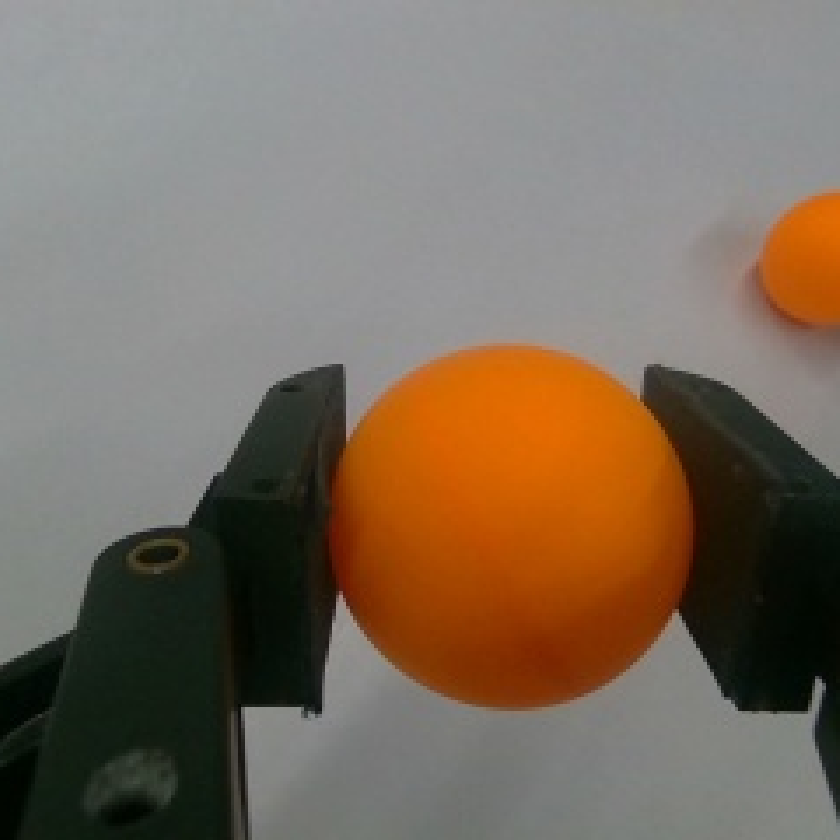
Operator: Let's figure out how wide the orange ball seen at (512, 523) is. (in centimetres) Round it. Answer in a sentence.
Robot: I'd put it at 4 cm.
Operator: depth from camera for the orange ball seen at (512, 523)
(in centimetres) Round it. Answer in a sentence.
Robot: It's roughly 8 cm from the lens.
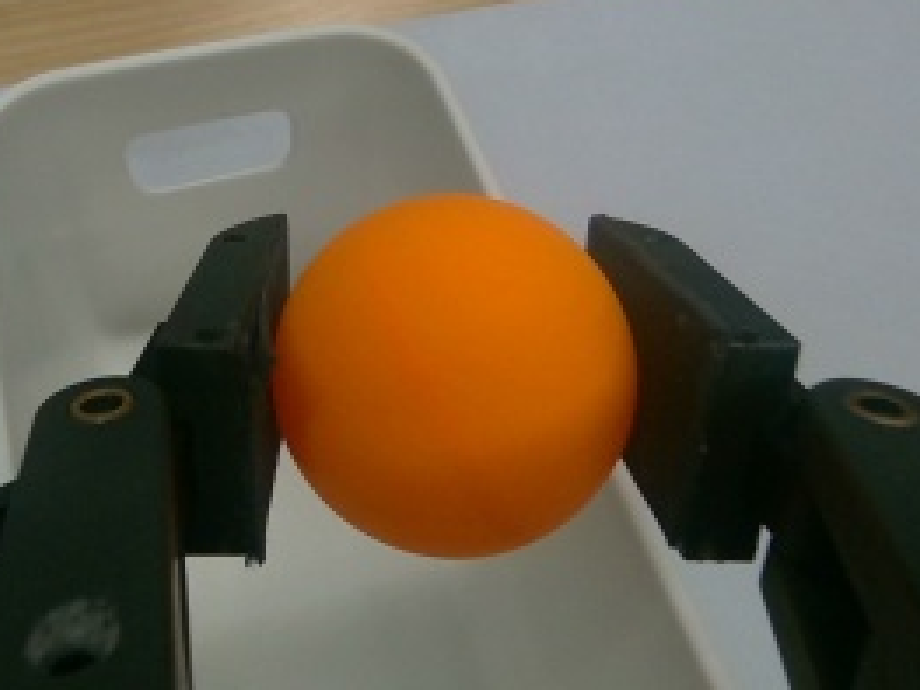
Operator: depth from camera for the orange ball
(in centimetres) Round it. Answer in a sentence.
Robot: It's roughly 8 cm from the lens.
